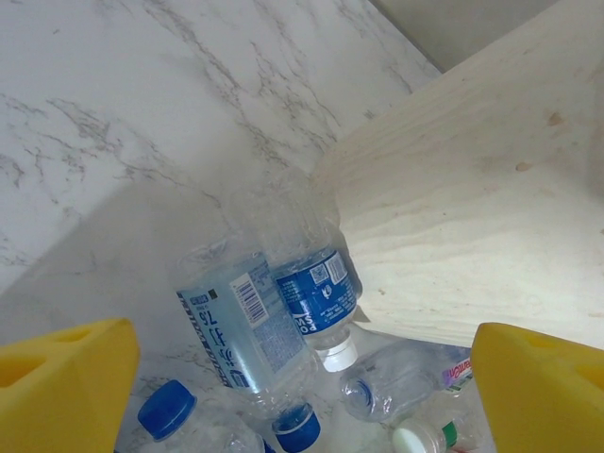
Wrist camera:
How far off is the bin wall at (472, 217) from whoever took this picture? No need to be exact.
From where the picture was taken, the bin wall at (472, 217) is about 21 centimetres away.

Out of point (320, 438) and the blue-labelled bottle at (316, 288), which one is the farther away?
Between point (320, 438) and the blue-labelled bottle at (316, 288), the greater distance from the camera belongs to point (320, 438).

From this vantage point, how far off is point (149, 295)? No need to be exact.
The estimated depth of point (149, 295) from the camera is 25 centimetres.

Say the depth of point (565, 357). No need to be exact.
The z-distance from the camera to point (565, 357) is 7 centimetres.

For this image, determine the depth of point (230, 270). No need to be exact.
The depth of point (230, 270) is 23 centimetres.

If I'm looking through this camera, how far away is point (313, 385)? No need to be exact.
Point (313, 385) is at a depth of 32 centimetres.

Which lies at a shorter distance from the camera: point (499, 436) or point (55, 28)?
Depth-wise, of point (499, 436) and point (55, 28), the nearer is point (499, 436).

